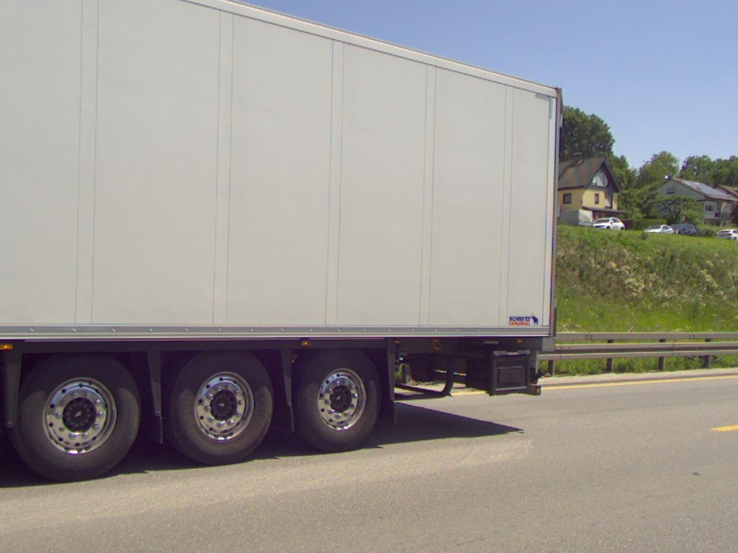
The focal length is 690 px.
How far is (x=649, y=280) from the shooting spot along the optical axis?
126 ft

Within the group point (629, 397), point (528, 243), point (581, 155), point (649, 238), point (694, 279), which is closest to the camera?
point (528, 243)

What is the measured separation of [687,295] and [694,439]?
29.7 m

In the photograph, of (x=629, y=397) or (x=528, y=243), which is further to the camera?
(x=629, y=397)

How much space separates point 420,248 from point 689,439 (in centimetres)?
373

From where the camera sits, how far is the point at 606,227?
2122 inches

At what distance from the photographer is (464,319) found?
7800mm

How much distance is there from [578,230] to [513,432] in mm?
2612

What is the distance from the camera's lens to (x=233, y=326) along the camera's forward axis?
605cm

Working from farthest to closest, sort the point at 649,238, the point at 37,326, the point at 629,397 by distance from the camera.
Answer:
1. the point at 649,238
2. the point at 629,397
3. the point at 37,326

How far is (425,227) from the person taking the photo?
7440 mm

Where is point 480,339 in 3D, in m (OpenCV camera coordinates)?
(1.36, 0.76, 8.82)

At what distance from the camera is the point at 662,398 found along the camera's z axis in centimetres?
1177

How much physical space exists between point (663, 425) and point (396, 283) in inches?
164

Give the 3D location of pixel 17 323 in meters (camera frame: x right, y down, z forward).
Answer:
(-2.64, 0.34, 4.88)

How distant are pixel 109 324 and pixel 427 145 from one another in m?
3.81

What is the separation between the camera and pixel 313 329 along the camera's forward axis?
679cm

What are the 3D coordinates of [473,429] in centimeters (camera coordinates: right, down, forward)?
(116, 167, 796)

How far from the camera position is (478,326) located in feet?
26.1

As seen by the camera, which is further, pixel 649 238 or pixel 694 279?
pixel 649 238

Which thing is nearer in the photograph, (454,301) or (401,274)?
(401,274)

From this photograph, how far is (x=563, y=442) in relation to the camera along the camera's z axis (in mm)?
7582

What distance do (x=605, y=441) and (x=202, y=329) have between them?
466 cm
